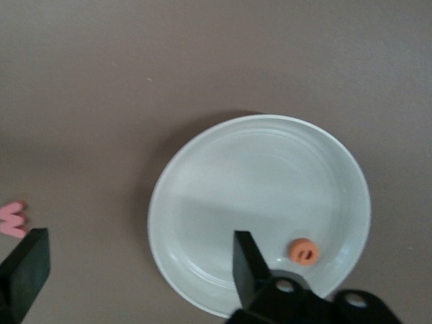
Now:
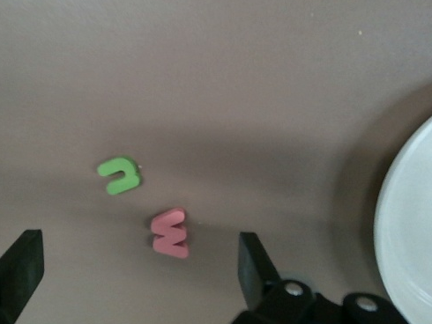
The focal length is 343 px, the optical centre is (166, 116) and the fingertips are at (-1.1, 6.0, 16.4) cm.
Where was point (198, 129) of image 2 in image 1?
[33, 143]
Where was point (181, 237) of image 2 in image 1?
[19, 222]
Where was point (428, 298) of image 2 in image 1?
[202, 273]
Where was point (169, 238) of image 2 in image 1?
[10, 223]
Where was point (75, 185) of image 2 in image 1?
out of view
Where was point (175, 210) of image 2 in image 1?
[15, 202]
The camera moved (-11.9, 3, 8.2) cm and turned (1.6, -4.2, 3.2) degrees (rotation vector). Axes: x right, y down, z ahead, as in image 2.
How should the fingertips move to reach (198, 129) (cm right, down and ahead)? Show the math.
In image 1: (33, 143)
Lens distortion: small
With the camera's turn undone = (33, 143) rotated by (-1.6, 4.2, -3.2) degrees = (63, 158)
Disparity in x = 63 - 198 = -135 px
Pixels from centre = 63 - 166 = -103 px
Depth = (focal length × move right - pixels from centre × move ahead) / disparity = (343 × (-11.9) - (-103) × 8.2) / (-135) = (-4081.7 - (-844.6)) / (-135) = -3237.1 / (-135) = 24.0 cm
Right of the camera = (x - centre x) × depth / focal length = (198 - 166) × 24.0 / 343 = 2.2 cm
Down from the camera = (y - centre y) × depth / focal length = (129 - 116) × 24.0 / 343 = 0.9 cm
From the fingertips = (right, down, depth) - fingertips = (2.2, 0.9, 24.0) - (-1.1, 6.0, 16.4) = (3.3, -5.1, 7.6) cm
Between the fingers? no
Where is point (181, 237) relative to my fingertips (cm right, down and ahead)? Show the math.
In image 1: (19, 222)
Lens distortion: small
With the camera's turn undone = (19, 222) rotated by (-1.6, 4.2, -3.2) degrees = (53, 237)
Disparity in x = 53 - 181 = -128 px
Pixels from centre = 53 - 166 = -113 px
Depth = (focal length × move right - pixels from centre × move ahead) / disparity = (343 × (-11.9) - (-113) × 8.2) / (-128) = (-4081.7 - (-926.6)) / (-128) = -3155.1 / (-128) = 24.6 cm
Right of the camera = (x - centre x) × depth / focal length = (181 - 166) × 24.6 / 343 = 1.1 cm
Down from the camera = (y - centre y) × depth / focal length = (237 - 116) × 24.6 / 343 = 8.7 cm
From the fingertips = (right, down, depth) - fingertips = (1.1, 8.7, 24.6) - (-1.1, 6.0, 16.4) = (2.2, 2.7, 8.2) cm
Between the fingers? no
